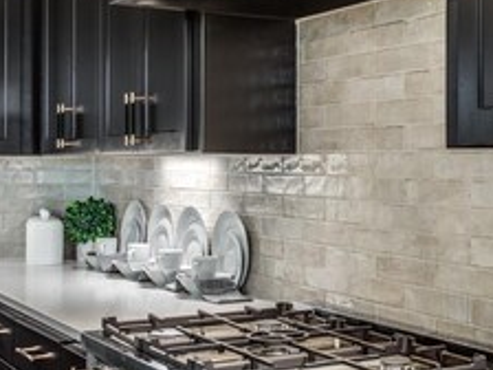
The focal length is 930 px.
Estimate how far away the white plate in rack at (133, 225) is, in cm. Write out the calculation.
Edges: (129, 201), (126, 251)
Real size ≈ 19.9 cm
Size in the image = √((129 - 126)² + (251 - 201)²) = 50 px
Distance = focal length · real size / size in the image = 930 · 19.9 / 50 = 370.1 cm
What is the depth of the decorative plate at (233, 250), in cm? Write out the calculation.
Edges: (235, 211), (235, 287)
Real size ≈ 24.0 cm
Size in the image = 287 - 211 = 76 px
Distance = focal length · real size / size in the image = 930 · 24.0 / 76 = 293.7 cm
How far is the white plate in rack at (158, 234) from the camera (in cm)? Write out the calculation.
Edges: (157, 204), (157, 255)
Real size ≈ 18.7 cm
Size in the image = 255 - 204 = 51 px
Distance = focal length · real size / size in the image = 930 · 18.7 / 51 = 341.0 cm
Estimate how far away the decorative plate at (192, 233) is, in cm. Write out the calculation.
Edges: (184, 207), (191, 265)
Real size ≈ 20.1 cm
Size in the image = √((191 - 184)² + (265 - 207)²) = 58 px
Distance = focal length · real size / size in the image = 930 · 20.1 / 58 = 322.3 cm
